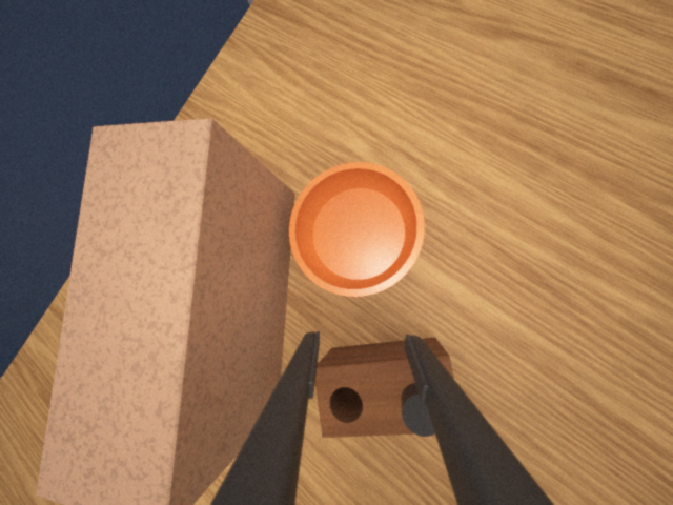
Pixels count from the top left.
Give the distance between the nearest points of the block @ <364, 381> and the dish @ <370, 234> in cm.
approximately 3.5 cm
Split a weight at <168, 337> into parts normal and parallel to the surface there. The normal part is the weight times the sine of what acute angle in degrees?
approximately 90°
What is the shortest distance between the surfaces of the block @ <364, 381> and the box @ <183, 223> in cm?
approximately 3.7 cm
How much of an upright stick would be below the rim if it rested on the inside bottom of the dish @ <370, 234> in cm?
approximately 2.0 cm
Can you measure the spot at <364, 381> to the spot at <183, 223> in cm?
approximately 11.6 cm
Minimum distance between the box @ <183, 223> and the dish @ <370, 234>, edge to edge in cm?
approximately 0.8 cm
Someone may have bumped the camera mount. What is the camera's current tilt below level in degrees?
approximately 77°
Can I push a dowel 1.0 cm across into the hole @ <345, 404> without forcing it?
yes
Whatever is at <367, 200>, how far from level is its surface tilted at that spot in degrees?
approximately 0°
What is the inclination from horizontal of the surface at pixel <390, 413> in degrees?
approximately 0°
